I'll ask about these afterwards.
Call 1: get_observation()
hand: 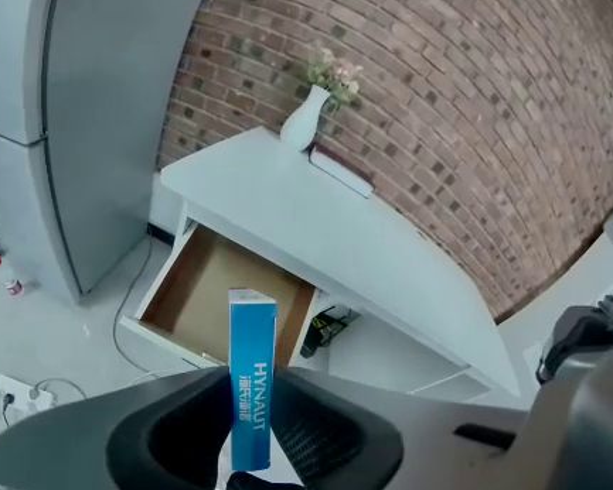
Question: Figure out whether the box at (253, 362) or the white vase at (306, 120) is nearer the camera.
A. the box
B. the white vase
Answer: A. the box

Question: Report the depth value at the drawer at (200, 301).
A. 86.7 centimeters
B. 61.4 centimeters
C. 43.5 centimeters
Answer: C. 43.5 centimeters

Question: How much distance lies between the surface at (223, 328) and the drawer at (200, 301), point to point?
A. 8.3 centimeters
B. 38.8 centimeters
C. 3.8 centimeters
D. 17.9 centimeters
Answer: A. 8.3 centimeters

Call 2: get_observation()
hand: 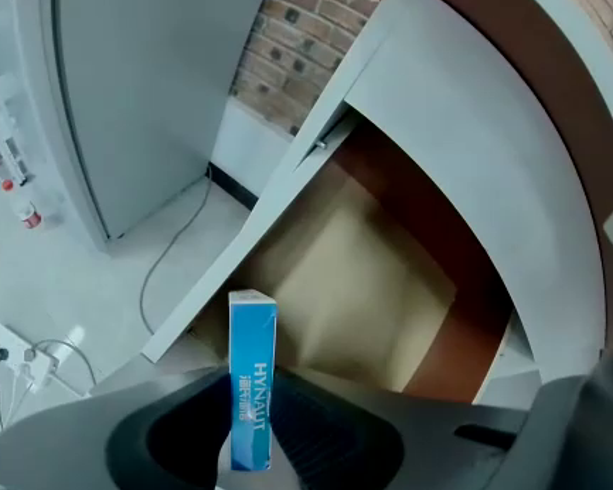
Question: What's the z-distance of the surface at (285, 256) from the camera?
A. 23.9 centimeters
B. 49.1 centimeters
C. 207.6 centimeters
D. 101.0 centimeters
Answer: A. 23.9 centimeters

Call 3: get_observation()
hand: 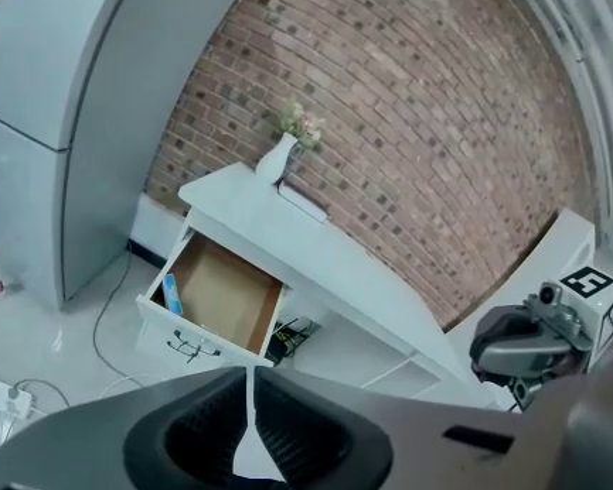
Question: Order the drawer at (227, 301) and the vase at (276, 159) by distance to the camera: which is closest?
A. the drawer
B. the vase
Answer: A. the drawer

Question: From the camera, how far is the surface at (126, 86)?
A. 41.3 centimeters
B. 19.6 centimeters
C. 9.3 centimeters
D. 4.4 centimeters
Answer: A. 41.3 centimeters

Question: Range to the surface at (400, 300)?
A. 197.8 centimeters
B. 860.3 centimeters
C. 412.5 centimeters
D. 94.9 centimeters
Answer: D. 94.9 centimeters

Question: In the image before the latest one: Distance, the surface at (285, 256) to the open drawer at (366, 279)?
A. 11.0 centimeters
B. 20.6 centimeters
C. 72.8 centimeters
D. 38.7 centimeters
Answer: A. 11.0 centimeters

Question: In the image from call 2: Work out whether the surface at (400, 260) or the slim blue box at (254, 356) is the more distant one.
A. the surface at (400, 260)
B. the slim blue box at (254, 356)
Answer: A. the surface at (400, 260)

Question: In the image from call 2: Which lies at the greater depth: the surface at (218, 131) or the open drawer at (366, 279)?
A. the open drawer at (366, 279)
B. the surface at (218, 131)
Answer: B. the surface at (218, 131)

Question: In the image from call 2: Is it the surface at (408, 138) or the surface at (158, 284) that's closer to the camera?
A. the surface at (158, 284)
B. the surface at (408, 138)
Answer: B. the surface at (408, 138)

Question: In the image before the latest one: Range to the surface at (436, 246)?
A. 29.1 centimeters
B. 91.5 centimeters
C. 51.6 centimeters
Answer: A. 29.1 centimeters

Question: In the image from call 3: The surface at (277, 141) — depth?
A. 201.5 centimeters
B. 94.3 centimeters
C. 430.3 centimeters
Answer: B. 94.3 centimeters

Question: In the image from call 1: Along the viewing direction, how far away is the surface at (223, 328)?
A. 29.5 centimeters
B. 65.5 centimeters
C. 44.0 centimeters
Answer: C. 44.0 centimeters

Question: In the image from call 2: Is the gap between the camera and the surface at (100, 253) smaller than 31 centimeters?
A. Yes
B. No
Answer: B. No

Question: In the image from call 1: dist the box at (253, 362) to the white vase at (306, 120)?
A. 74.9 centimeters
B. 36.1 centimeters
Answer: A. 74.9 centimeters

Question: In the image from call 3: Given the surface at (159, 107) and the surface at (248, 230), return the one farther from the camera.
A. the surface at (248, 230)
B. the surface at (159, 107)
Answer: B. the surface at (159, 107)

